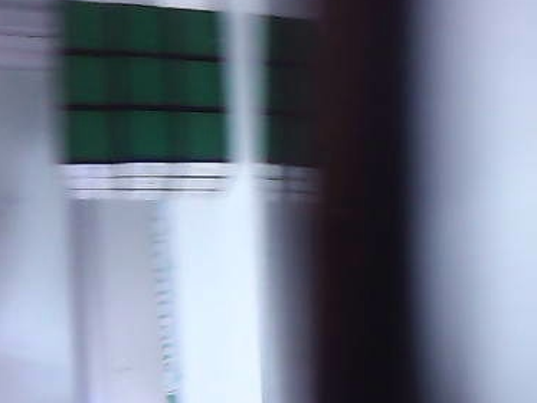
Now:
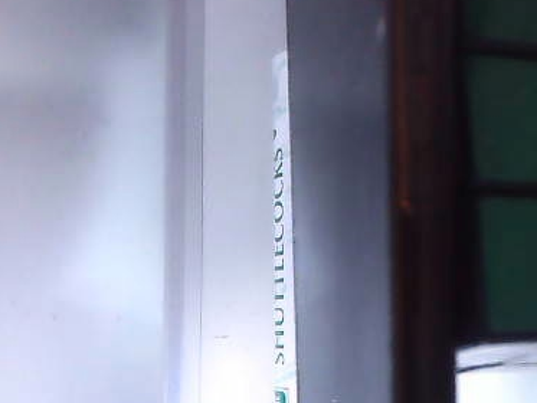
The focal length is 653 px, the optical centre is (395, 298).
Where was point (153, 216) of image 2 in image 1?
[58, 277]
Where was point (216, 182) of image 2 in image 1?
[109, 241]
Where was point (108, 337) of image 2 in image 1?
[25, 382]
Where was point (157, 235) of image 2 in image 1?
[63, 292]
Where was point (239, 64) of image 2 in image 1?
hidden
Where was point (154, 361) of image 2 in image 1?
[68, 400]
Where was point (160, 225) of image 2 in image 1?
[65, 283]
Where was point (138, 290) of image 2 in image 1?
[49, 339]
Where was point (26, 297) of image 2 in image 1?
out of view
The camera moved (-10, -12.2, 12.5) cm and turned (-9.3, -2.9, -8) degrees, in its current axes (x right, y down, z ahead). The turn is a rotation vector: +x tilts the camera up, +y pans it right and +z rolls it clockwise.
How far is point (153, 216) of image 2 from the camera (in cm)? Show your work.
Match in image 1: (58, 277)
Lens distortion: small
Corrected for the turn = (58, 277) rotated by (9.3, 2.9, 8) degrees = (105, 127)
Parallax in y = 127 - 216 = -89 px
Pixels from centre = 127 - 298 = -171 px
Depth = (focal length × move down - pixels from centre × move ahead) / parallax = (653 × (-12.2) - (-171) × 12.5) / (-89) = (-7966.6 - (-2137.5)) / (-89) = -5829.1 / (-89) = 65.5 cm
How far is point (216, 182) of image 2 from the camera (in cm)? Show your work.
Match in image 1: (109, 241)
Lens distortion: small
Corrected for the turn = (109, 241) rotated by (9.3, 2.9, 8) degrees = (157, 96)
Parallax in y = 96 - 182 = -86 px
Pixels from centre = 96 - 298 = -202 px
Depth = (focal length × move down - pixels from centre × move ahead) / parallax = (653 × (-12.2) - (-202) × 12.5) / (-86) = (-7966.6 - (-2525)) / (-86) = -5441.6 / (-86) = 63.3 cm
